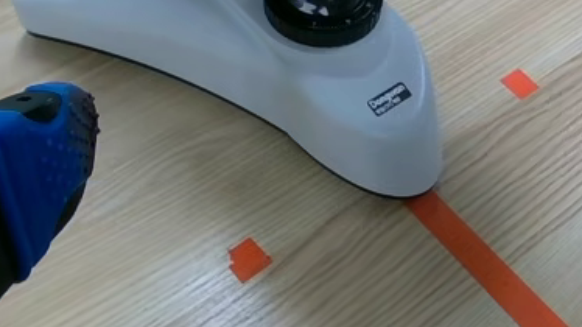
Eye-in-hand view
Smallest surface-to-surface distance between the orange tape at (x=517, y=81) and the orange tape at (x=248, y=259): 19.8 centimeters
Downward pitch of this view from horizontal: 57 deg
